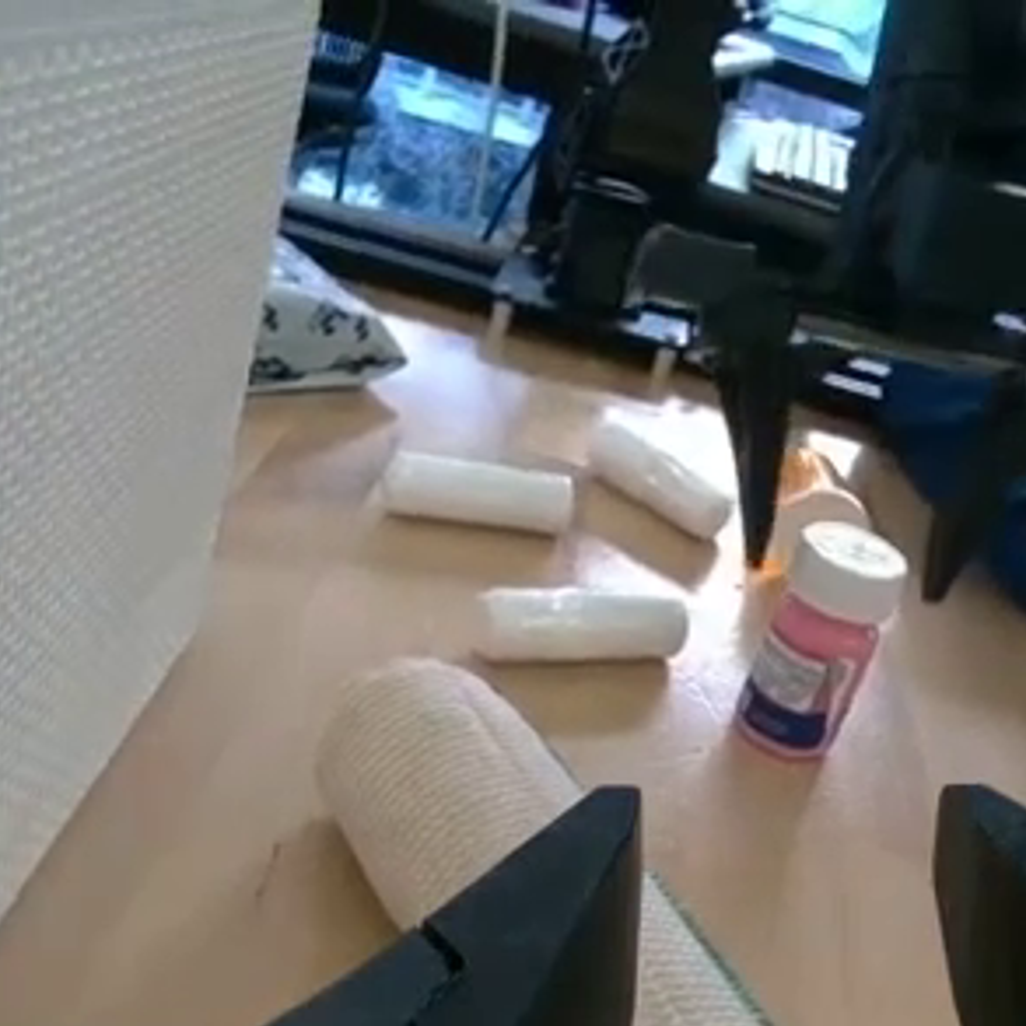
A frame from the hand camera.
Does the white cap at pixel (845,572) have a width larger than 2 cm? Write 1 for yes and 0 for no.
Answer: 1
